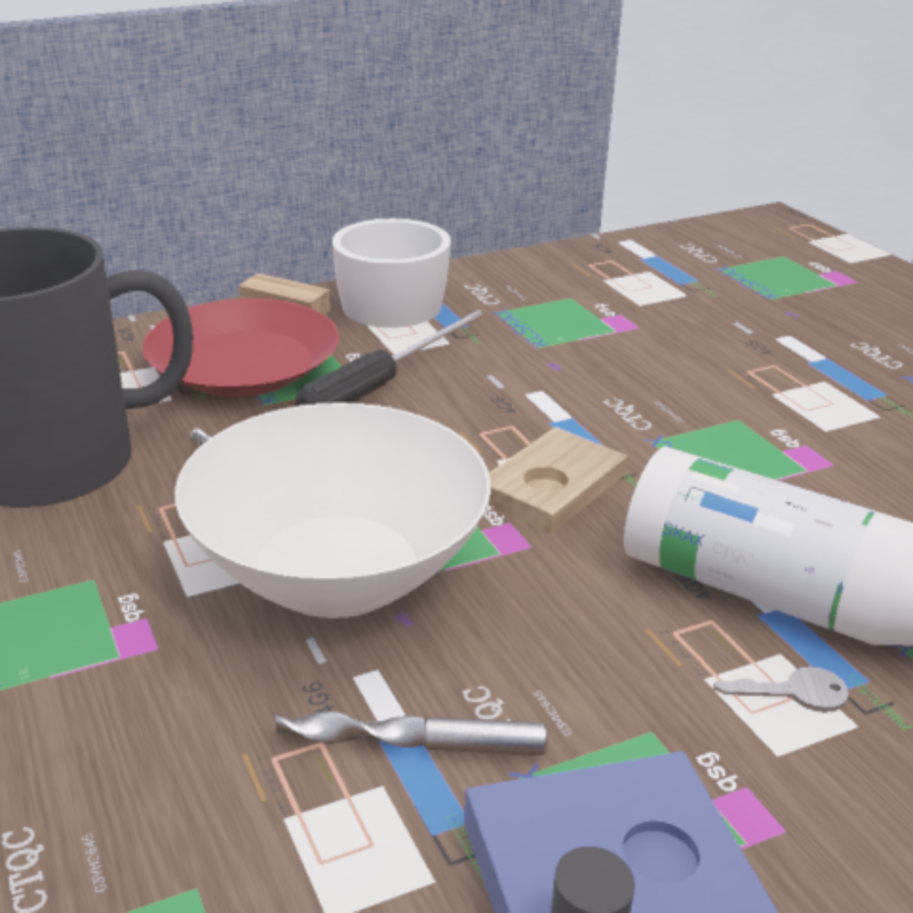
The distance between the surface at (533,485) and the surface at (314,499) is 0.101 m.
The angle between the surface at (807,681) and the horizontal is 0 deg.
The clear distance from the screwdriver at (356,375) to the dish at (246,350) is 0.009 m.
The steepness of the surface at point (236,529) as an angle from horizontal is 49 deg.
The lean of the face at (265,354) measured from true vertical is 90 deg.
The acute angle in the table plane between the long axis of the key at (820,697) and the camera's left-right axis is 9 deg.
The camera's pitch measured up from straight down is 58 deg.
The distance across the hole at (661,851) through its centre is 0.022 m.
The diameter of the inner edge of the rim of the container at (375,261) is 0.061 m.
